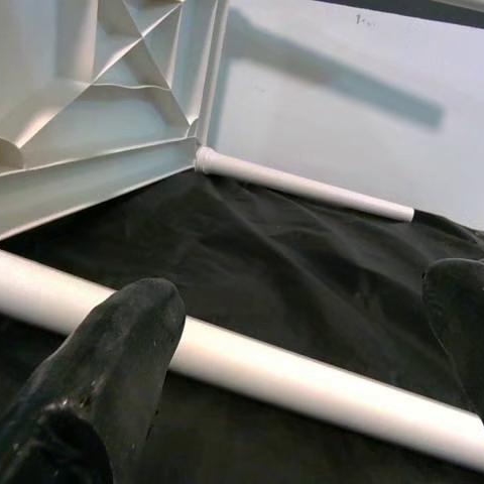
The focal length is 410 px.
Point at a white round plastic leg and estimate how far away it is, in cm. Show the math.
Location: (210, 161)
Opposite edges: (196, 157), (409, 220)
Span in the image = sqrt((409 - 196)**2 + (220 - 157)**2) = 222 px
Physical span ~ 37.1 cm
Depth = focal length * physical span / span in the image = 410 * 37.1 / 222 = 68.5 cm
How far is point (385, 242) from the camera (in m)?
0.566
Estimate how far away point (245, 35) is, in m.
0.711
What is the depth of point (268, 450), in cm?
18.8
